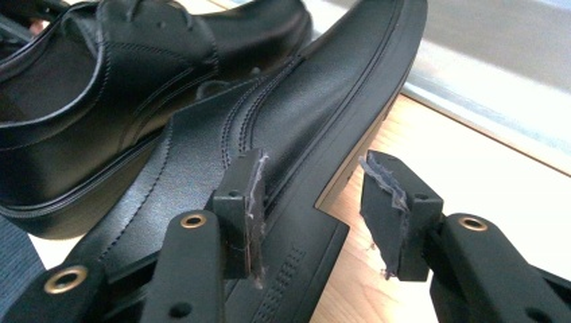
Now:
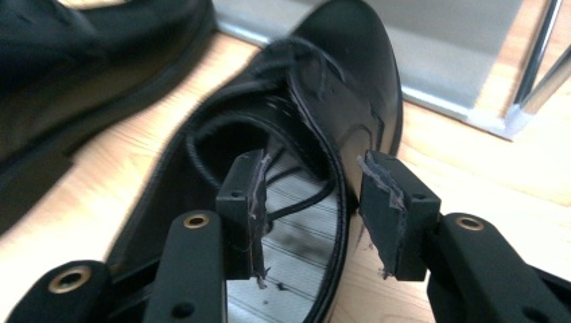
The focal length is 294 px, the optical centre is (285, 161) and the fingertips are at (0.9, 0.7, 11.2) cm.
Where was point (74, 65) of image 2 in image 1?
[191, 73]
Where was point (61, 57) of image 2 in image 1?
[183, 64]
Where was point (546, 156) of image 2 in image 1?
out of view
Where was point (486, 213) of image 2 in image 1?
out of view
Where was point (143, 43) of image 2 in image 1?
[250, 56]
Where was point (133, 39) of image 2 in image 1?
[243, 51]
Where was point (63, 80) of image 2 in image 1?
[180, 86]
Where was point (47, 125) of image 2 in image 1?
[154, 127]
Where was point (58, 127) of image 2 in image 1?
[162, 129]
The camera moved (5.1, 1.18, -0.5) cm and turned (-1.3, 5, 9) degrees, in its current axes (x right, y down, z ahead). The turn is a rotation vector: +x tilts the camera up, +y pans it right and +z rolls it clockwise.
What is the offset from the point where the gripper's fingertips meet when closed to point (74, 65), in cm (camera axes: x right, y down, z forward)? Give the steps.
Match in image 1: (191, 73)
Lens distortion: small
With the camera's turn undone = (191, 73) rotated by (1.3, -5, -9) degrees = (147, 81)
Disparity in x = 147 - 74 = 73 px
Pixels from centre = 147 - 285 = -138 px
Depth = (focal length * move right - pixels from centre * move ahead) / disparity = (294 * 5.1 - (-138) * (-0.5)) / 73 = (1499.4 - 69) / 73 = 1430.4 / 73 = 19.6 cm
Right of the camera ~ -14.2 cm
Down from the camera ~ -6.5 cm
From the fingertips = (right, down, depth) - fingertips = (-14.2, -6.5, 19.6) - (0.9, 0.7, 11.2) = (-15.1, -7.2, 8.4) cm
If I closed now, would that point be between the fingertips? no
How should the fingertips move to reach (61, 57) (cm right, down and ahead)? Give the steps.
Match in image 1: (183, 64)
Lens distortion: small
With the camera's turn undone = (183, 64) rotated by (1.3, -5, -9) degrees = (137, 73)
Disparity in x = 137 - 61 = 76 px
Pixels from centre = 137 - 285 = -148 px
Depth = (focal length * move right - pixels from centre * move ahead) / disparity = (294 * 5.1 - (-148) * (-0.5)) / 76 = (1499.4 - 74) / 76 = 1425.4 / 76 = 18.8 cm
Right of the camera ~ -14.5 cm
Down from the camera ~ -6.7 cm
From the fingertips = (right, down, depth) - fingertips = (-14.5, -6.7, 18.8) - (0.9, 0.7, 11.2) = (-15.4, -7.4, 7.6) cm
If I closed now, would that point be between the fingertips? no
